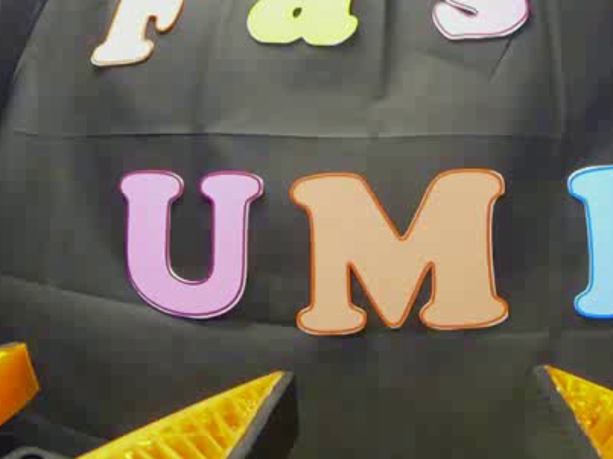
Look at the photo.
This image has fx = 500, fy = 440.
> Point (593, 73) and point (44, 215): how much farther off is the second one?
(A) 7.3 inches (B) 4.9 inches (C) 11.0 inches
(A) 7.3 inches
